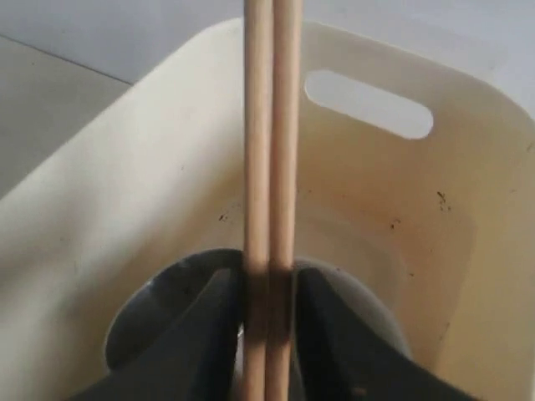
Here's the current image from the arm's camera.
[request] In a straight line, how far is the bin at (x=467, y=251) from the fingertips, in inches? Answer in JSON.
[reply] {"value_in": 5.4}
